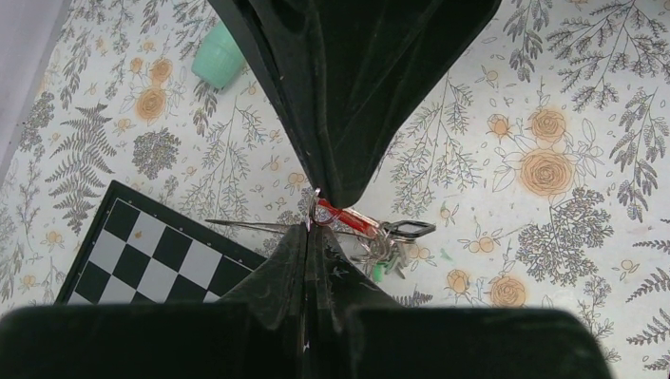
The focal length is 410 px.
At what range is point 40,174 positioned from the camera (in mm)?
482

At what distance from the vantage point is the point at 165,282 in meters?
0.392

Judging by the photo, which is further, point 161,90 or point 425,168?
point 161,90

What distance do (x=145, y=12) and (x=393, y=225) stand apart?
395 mm

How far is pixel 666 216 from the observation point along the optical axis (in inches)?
12.67

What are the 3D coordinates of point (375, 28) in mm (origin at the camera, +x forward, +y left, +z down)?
(100, -10, -40)

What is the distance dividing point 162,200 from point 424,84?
1.249ft

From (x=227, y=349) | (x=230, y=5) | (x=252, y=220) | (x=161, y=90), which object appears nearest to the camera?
(x=227, y=349)

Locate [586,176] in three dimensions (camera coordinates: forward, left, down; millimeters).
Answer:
(340, -206, -11)

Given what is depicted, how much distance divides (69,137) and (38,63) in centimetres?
12.9

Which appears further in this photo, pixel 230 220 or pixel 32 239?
pixel 32 239

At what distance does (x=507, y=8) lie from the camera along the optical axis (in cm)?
37.9

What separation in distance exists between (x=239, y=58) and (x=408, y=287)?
10.90 inches

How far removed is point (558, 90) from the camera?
1.167ft

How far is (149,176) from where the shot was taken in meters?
0.442

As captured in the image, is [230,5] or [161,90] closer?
[230,5]

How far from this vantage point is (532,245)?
0.340 meters

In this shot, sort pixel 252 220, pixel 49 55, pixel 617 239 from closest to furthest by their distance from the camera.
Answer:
pixel 617 239 → pixel 252 220 → pixel 49 55

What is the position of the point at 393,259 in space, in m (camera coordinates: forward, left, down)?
(0.361, -0.051, 0.061)

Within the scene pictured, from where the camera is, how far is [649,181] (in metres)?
0.328

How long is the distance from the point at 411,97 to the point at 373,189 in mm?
260

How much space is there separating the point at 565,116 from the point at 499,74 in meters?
0.066

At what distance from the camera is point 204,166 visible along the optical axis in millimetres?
427
